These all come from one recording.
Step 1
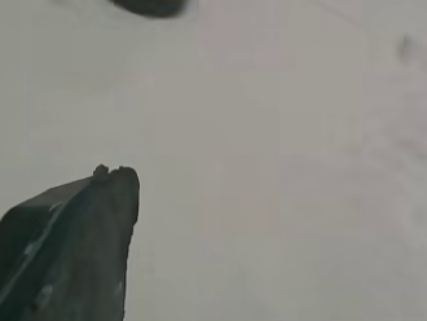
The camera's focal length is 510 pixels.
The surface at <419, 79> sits 335 millimetres from the camera.
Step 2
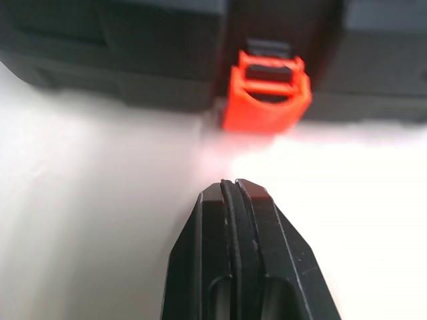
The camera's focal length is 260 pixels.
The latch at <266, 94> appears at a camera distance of 89 millimetres.
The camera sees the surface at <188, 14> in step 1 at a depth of 301 millimetres.
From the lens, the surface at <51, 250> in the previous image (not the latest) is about 68 millimetres away.
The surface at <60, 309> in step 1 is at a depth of 67 millimetres.
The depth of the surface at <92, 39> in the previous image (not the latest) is 260 millimetres.
